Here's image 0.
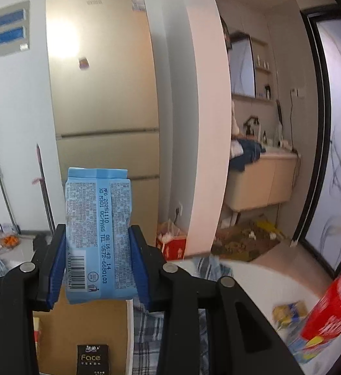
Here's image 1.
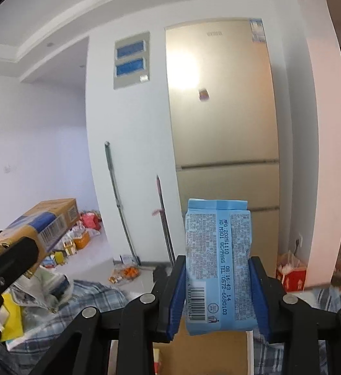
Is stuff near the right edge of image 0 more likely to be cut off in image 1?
Yes
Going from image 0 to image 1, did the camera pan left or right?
Left
